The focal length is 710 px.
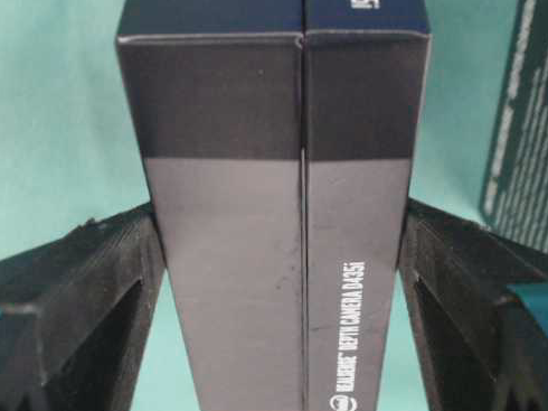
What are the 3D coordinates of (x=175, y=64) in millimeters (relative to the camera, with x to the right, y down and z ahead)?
(-16, -23, 118)

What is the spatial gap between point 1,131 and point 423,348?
0.180 meters

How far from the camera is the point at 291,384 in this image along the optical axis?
0.181m

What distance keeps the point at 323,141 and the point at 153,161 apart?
0.105 ft

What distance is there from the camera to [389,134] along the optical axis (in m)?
0.128

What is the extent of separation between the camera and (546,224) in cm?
23.5

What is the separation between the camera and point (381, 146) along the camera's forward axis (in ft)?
0.426

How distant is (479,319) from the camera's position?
111mm

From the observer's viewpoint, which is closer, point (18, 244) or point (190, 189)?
point (190, 189)

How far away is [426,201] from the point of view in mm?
289

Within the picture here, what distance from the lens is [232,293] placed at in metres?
0.160

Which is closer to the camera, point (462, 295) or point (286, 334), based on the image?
point (462, 295)

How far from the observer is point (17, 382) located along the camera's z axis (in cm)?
9.1

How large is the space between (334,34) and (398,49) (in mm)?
11

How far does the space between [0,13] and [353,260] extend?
0.154 meters

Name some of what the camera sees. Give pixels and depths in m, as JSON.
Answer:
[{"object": "long matte-black cardboard box", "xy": [279, 173], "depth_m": 0.135}]

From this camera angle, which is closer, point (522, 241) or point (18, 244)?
point (522, 241)

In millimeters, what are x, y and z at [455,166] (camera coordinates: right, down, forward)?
(72, -15, 280)
